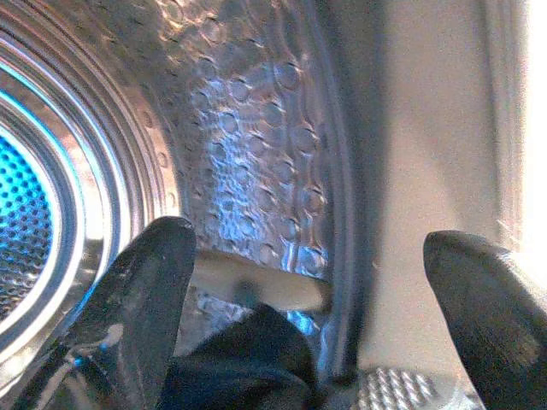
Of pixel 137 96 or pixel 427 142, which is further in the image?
pixel 137 96

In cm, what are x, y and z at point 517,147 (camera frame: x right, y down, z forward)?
(10.6, -2.5, 15.2)

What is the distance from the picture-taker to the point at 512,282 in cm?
6.7

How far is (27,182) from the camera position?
0.478 metres

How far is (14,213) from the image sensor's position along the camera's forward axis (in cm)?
48.4

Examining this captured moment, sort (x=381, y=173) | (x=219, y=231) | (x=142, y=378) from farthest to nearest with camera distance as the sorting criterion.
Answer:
(x=219, y=231) → (x=381, y=173) → (x=142, y=378)

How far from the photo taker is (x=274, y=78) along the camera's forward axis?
303 millimetres

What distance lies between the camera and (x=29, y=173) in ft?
1.557

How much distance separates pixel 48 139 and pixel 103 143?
72 millimetres

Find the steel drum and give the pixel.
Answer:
[249,162]

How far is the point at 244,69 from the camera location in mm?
330

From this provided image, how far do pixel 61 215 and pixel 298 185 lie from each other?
37.6cm

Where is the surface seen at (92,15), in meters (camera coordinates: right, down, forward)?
(-0.212, -0.218, 0.397)

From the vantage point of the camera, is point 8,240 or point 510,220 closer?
point 510,220

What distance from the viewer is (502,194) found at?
0.494ft

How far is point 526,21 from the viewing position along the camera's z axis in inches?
5.24

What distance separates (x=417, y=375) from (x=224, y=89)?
1.004 feet

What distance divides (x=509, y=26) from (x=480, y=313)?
0.396 feet
